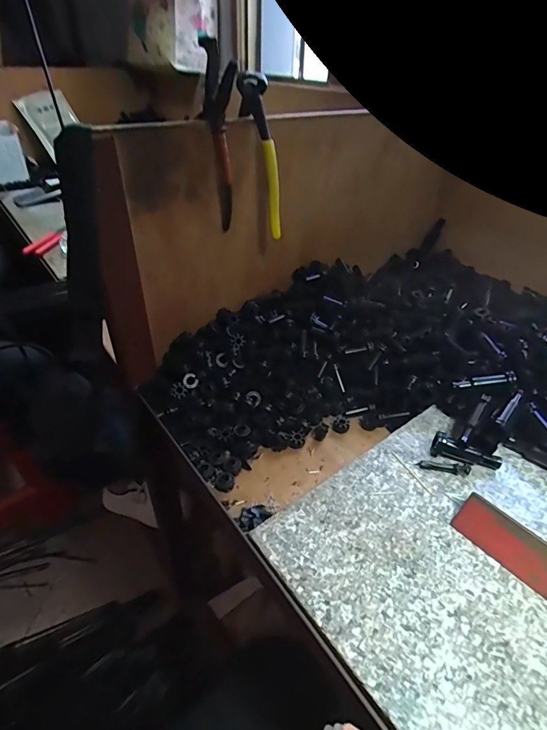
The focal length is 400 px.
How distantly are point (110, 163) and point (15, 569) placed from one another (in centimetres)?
123.2

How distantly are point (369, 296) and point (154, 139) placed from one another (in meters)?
0.35

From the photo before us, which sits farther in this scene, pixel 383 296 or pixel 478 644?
pixel 383 296

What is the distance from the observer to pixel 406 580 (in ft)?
1.07

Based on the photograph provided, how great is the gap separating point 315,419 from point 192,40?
1261mm

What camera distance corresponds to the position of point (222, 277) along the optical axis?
0.52m

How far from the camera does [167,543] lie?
3.380 ft

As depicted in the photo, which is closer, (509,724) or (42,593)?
(509,724)

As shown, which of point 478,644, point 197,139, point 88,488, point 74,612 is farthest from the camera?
point 88,488

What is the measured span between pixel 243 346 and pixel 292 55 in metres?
1.29

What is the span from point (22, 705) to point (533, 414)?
44.65 inches

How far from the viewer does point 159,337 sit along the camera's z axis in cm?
50.3

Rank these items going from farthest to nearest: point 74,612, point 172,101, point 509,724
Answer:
point 172,101, point 74,612, point 509,724

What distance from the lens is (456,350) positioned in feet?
1.60

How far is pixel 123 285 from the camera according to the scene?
44.1 cm

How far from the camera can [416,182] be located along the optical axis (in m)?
0.69

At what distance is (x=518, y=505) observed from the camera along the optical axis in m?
0.39

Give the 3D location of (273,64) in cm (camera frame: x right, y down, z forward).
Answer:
(0.1, -97.0, 130.1)

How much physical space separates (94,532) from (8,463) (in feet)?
1.02

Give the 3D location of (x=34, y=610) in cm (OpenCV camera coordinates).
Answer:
(-61.9, 63.4, 104.1)

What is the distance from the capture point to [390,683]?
0.27 m

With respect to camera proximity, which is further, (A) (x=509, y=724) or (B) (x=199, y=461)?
(B) (x=199, y=461)

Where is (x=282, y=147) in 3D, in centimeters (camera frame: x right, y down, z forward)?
(1.0, -24.9, 46.1)
